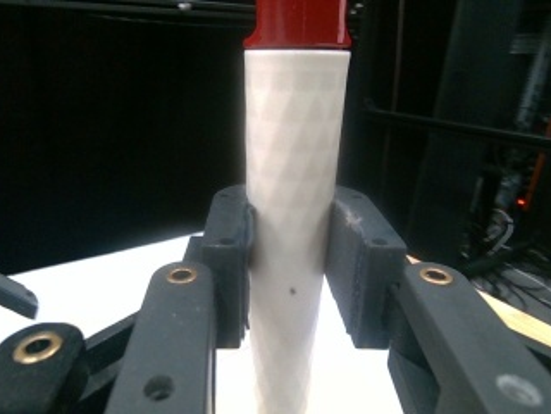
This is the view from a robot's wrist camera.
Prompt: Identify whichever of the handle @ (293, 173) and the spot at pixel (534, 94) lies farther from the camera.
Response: the spot at pixel (534, 94)

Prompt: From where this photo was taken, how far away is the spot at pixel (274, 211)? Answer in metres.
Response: 0.091 metres

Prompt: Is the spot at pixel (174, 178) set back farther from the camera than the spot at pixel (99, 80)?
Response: yep

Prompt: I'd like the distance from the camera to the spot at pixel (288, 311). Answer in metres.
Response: 0.101 metres

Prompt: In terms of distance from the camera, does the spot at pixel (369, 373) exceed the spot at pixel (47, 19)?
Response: nope

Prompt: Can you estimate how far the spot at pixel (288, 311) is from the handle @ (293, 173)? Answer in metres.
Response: 0.038 metres

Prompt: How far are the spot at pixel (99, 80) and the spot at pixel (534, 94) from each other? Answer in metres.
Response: 1.757 metres

